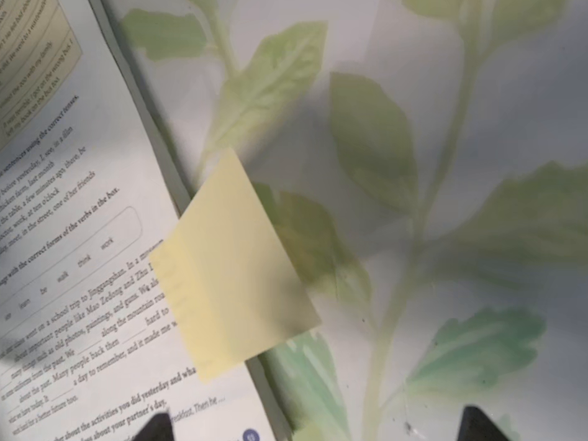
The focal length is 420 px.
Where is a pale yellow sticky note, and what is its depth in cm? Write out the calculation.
Position in the image: (239, 302)
Edge pixels: (188, 207), (261, 351)
Apparent span = sqrt((261 - 188)^2 + (351 - 207)^2) = 161 px
Actual span: about 5.5 cm
Distance from the camera = focal length * actual span / apparent span = 420 * 5.5 / 161 = 14.3 cm
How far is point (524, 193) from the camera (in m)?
0.125
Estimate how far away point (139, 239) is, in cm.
17.7
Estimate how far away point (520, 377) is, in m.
0.126
